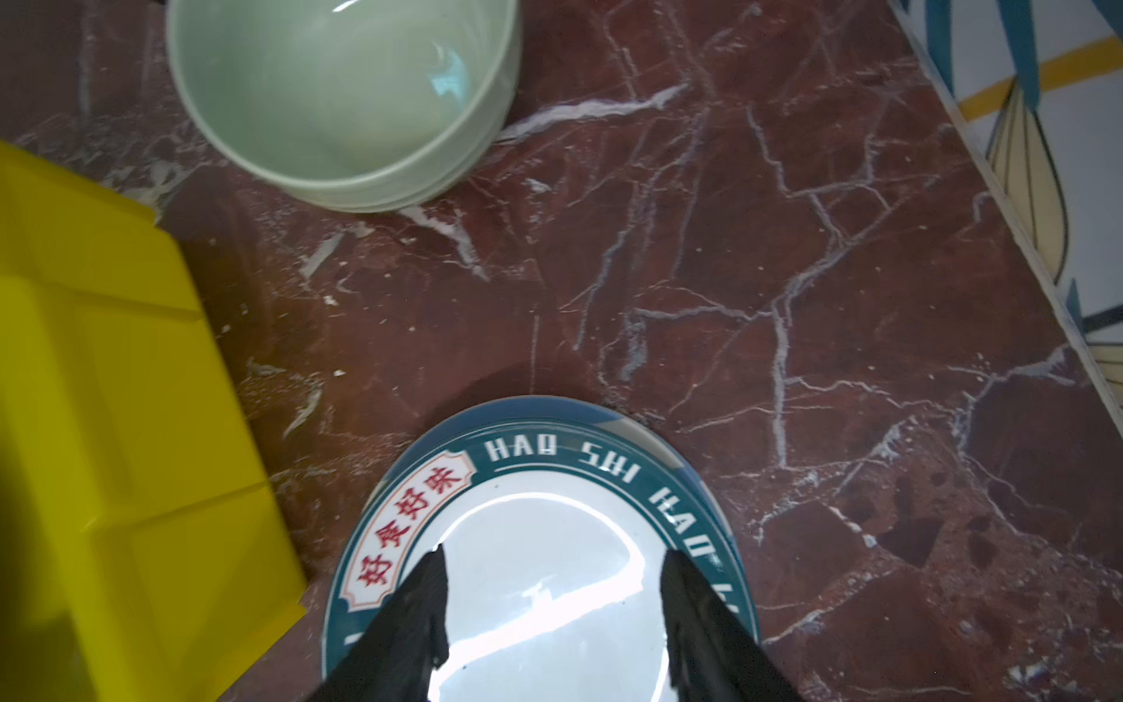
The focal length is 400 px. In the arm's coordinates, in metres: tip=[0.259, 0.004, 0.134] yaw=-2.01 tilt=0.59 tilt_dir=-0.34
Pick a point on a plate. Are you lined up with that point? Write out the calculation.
Plate: at (555, 498)
Where the gripper would land: (561, 478)
Gap right in the picture ~ -0.003 m
Gap up in the picture ~ -0.009 m
Picture right, in the arm's axes = (cos(yaw), sin(yaw)) = (cos(-2.01), sin(-2.01)) = (-0.425, -0.905)
Picture up, in the arm's axes = (-sin(yaw), cos(yaw)) = (0.905, -0.425)
Move = gap right * picture right + gap up * picture up = -0.003 * (-0.425, -0.905) + (-0.009) * (0.905, -0.425) = (-0.007, 0.007) m
Goal = tip + move = (0.259, 0.004) + (-0.007, 0.007) = (0.252, 0.011) m
Distance to move = sqrt((-0.007)**2 + 0.007**2) = 0.010 m
Lined up (within 0.02 m)? 0.010 < 0.02, so yes
